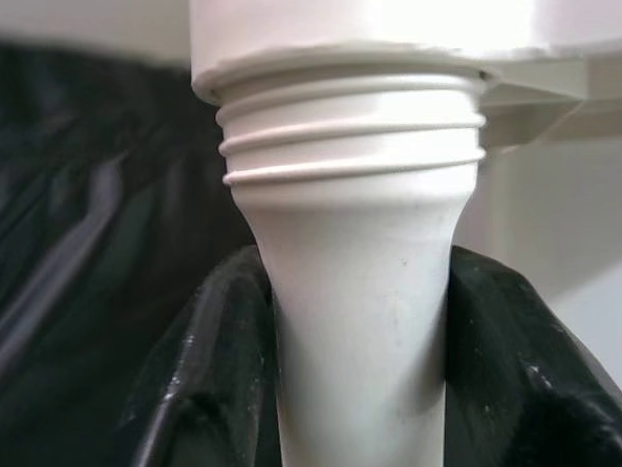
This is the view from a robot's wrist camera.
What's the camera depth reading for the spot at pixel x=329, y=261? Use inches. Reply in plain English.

Measured from the camera, the spot at pixel x=329, y=261 is 2.6 in away.

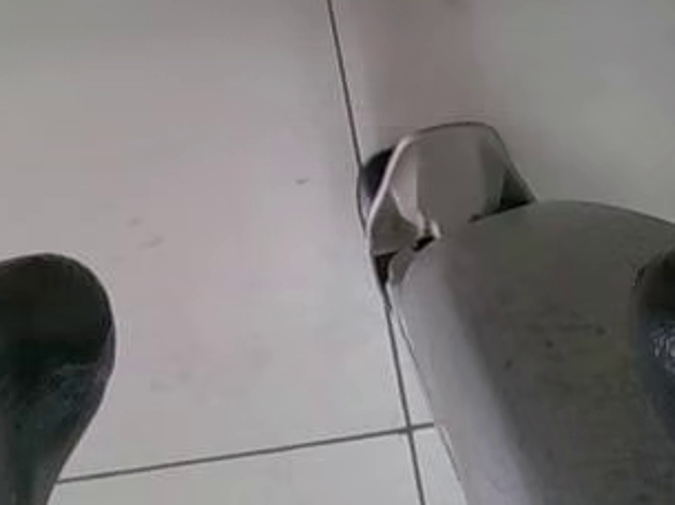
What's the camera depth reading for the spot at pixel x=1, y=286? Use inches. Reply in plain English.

Measured from the camera, the spot at pixel x=1, y=286 is 3.4 in away.

